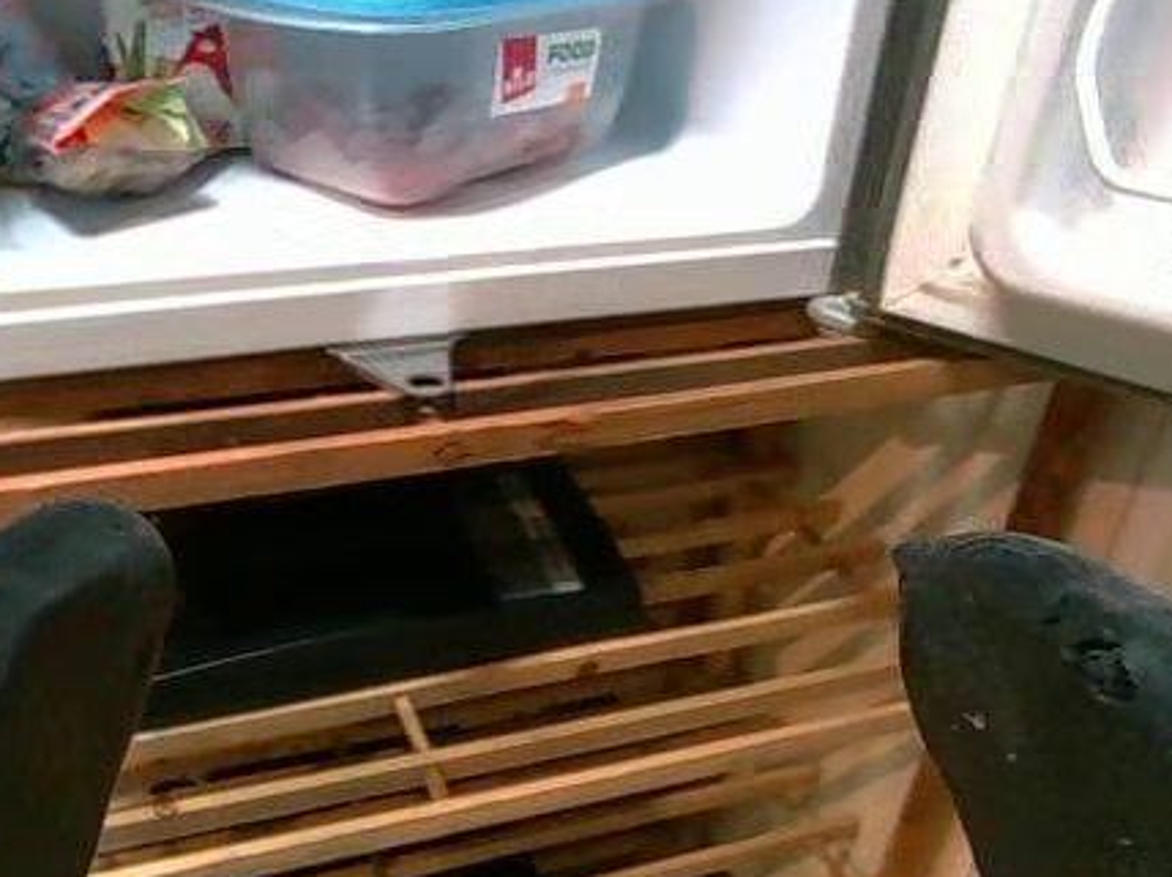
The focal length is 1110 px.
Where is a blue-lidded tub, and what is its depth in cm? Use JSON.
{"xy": [408, 72], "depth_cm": 40.8}
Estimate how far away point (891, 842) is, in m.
0.645
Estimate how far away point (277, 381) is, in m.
0.404
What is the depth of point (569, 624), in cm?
54.9
